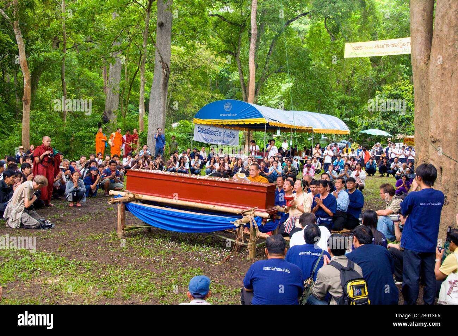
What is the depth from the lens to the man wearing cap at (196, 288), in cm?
306.8
